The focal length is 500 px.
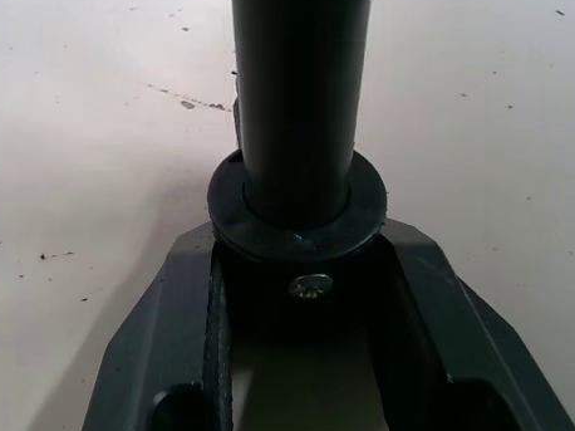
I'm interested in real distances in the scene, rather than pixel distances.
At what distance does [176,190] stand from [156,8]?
0.089 meters

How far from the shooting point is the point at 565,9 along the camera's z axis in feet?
0.603

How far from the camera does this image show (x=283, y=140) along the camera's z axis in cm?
6.5

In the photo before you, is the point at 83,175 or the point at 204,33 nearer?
the point at 83,175

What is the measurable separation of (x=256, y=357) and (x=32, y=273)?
0.053m

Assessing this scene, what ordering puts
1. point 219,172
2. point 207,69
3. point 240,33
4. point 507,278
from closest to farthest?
point 240,33, point 219,172, point 507,278, point 207,69

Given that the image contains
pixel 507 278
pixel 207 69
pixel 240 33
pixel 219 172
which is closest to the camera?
pixel 240 33

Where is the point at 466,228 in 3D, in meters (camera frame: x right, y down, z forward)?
(0.042, 0.003, 0.120)

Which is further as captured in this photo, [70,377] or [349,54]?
[70,377]

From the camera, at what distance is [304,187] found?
7.0 cm

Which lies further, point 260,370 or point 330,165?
point 260,370

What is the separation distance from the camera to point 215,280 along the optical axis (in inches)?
2.85

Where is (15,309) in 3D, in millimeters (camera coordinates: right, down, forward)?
(-57, 20, 100)

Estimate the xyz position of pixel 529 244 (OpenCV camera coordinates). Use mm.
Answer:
(55, 6, 119)

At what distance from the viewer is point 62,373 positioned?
0.092 metres

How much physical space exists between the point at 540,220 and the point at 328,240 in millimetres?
73

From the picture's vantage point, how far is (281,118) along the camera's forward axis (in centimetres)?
6.3

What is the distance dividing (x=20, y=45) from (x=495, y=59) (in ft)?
0.520

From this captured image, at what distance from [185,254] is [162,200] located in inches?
1.79

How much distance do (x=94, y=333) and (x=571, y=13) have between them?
19.1 centimetres

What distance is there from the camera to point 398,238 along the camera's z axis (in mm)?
80

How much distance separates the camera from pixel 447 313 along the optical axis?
6.8 cm

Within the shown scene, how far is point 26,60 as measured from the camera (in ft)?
0.498
